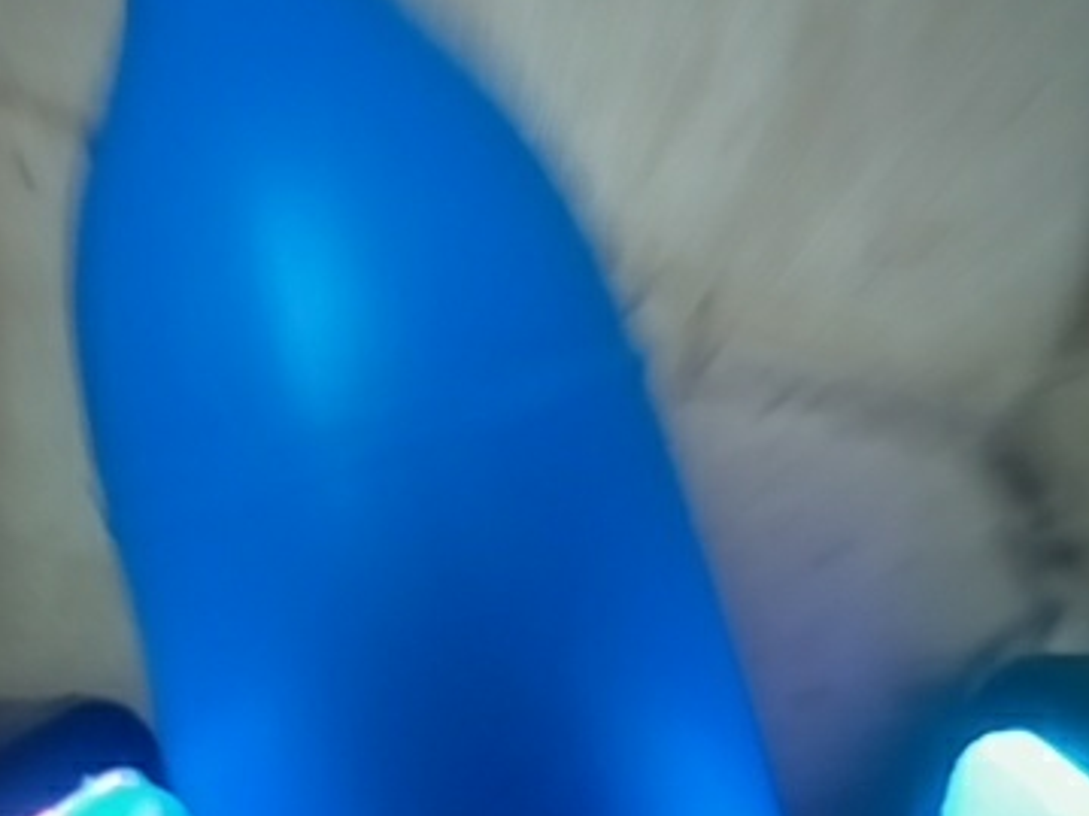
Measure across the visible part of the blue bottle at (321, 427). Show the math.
True size ≈ 3.2 cm
Edges: (103, 487), (629, 343)
Apparent size = √((629 - 103)² + (487 - 343)²) = 545 px
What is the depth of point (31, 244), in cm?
7.8
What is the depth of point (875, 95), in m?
0.073
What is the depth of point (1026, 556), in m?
0.071
